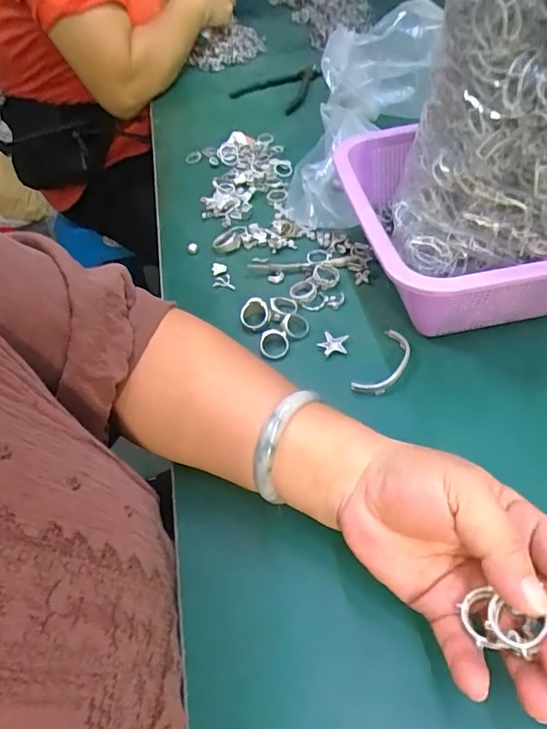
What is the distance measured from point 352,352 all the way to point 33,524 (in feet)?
0.861

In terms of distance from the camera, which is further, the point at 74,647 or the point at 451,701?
the point at 451,701

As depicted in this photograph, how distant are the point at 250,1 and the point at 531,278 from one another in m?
1.035

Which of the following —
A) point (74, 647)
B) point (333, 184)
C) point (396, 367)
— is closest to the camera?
point (74, 647)

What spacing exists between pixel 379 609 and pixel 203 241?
1.212 feet

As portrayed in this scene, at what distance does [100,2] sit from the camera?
2.126ft

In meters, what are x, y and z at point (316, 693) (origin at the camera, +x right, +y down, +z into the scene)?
(0.022, 0.167, 0.251)

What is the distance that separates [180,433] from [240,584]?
3.75 inches

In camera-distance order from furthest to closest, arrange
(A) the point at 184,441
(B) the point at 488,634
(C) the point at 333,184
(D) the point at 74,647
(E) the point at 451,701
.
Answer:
(C) the point at 333,184, (A) the point at 184,441, (E) the point at 451,701, (B) the point at 488,634, (D) the point at 74,647

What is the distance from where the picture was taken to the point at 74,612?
18.8 centimetres

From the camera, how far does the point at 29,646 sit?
0.173 metres

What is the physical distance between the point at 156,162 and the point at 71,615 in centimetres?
57.2

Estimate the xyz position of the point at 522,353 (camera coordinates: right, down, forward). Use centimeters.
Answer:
(18.6, -0.8, 36.9)

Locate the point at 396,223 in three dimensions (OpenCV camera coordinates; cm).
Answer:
(9.3, -10.7, 37.7)

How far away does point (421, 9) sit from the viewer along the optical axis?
586mm

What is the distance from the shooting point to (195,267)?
1.586 feet

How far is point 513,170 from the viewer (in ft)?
1.009

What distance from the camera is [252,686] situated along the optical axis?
0.257m

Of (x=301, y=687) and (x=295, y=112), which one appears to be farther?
(x=295, y=112)

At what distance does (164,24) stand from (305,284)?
0.568 m

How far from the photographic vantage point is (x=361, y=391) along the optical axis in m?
0.363

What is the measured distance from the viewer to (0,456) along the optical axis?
0.191m

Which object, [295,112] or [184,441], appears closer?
[184,441]
